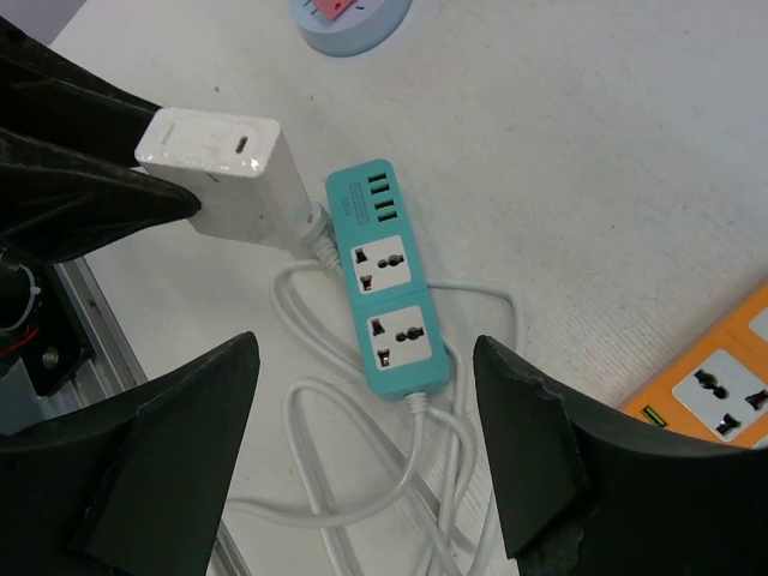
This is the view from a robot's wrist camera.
Which word wrongly describes where the teal power strip is relative to the adapter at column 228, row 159, right or left? Left.
Suppose the teal power strip and the adapter switched positions. On which side of the teal power strip would the adapter then be, left or right? Right.
If the photo were a map with north at the top, would the teal power strip be south of the adapter? Yes.
If the camera were focused on the teal power strip, would switching to the adapter mean focusing farther away? No.
If you crop this photo from the top edge downward, is the adapter the last of the two to be cut away, compared with the teal power strip? No.
